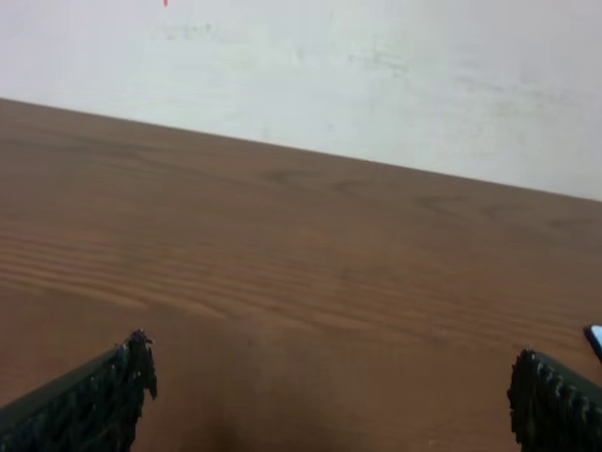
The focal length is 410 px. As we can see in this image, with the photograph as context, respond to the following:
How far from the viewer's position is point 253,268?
1.224 feet

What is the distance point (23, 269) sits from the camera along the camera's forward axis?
1.092 ft

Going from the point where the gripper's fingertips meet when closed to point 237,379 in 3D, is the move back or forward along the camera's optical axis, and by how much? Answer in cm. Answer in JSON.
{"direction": "forward", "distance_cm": 18.0}

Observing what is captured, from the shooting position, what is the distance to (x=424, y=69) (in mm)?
540

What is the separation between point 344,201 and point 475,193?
21.7 cm

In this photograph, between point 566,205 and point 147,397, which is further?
point 566,205

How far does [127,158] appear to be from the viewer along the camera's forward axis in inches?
20.06

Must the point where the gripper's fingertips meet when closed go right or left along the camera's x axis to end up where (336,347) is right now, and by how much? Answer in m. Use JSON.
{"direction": "right", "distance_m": 0.021}

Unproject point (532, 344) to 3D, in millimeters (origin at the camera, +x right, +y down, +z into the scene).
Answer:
(201, 103, 337)

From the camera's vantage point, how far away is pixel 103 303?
31.5cm

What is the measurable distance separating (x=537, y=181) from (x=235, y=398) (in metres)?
0.57

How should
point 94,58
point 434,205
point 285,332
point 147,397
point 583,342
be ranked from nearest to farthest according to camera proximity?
point 147,397 → point 285,332 → point 583,342 → point 434,205 → point 94,58

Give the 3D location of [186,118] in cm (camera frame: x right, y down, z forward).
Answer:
(-16.4, -15.5, 60.0)

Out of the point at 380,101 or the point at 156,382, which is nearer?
the point at 156,382

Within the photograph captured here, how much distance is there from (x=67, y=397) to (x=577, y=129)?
0.69 metres

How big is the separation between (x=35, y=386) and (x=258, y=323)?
14.3cm

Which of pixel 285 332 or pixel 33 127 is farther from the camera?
pixel 33 127

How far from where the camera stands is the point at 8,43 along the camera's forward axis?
0.56m

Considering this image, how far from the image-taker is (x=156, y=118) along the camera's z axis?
1.977 ft

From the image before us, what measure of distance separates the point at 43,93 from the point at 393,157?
50.8 centimetres

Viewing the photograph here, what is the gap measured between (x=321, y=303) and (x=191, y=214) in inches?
6.84

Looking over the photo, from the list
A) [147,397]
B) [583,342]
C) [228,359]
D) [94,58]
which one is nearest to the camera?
[147,397]

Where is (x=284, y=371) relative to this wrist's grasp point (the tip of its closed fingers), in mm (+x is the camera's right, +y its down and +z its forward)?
(-18, 67, 190)

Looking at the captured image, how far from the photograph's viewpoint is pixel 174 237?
393 millimetres

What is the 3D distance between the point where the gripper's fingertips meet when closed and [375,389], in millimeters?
208

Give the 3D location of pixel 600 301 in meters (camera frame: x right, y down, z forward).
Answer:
(0.312, 0.079, 0.399)

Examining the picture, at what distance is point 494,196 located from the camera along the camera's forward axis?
1.894 ft
